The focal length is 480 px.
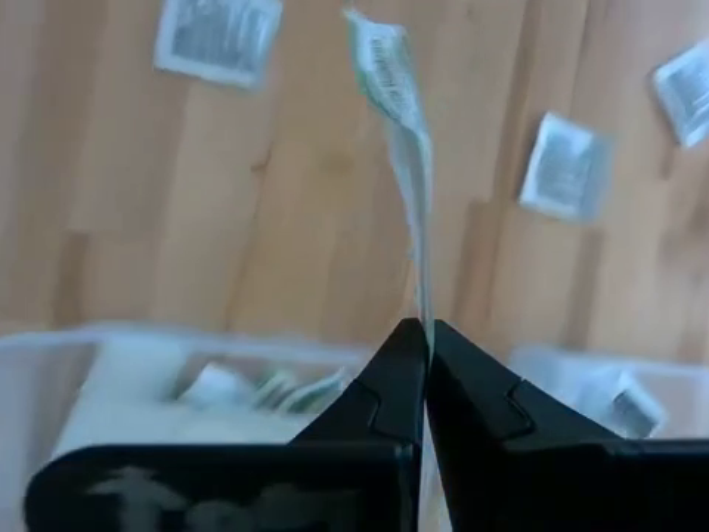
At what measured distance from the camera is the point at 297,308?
268mm

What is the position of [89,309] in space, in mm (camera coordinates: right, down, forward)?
(-131, 22, 248)

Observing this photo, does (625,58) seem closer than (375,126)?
No

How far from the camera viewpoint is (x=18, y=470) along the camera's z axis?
245 mm

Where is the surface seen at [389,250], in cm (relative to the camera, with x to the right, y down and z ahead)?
(2.0, -0.9, 27.7)

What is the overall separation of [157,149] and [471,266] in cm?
18.5

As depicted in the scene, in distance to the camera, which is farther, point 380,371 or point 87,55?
point 87,55

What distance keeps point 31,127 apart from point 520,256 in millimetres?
270

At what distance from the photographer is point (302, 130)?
26.4cm

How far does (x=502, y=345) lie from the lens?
11.57 inches

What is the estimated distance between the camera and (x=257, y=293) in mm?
264

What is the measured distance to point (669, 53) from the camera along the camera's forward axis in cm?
30.9

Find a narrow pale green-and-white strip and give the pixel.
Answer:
(393, 102)

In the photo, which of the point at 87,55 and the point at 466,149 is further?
the point at 466,149

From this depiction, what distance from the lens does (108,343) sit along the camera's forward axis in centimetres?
24.7

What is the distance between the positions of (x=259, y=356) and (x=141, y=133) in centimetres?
12.9

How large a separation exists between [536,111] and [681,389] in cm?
22.0

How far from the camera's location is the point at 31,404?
0.804 ft
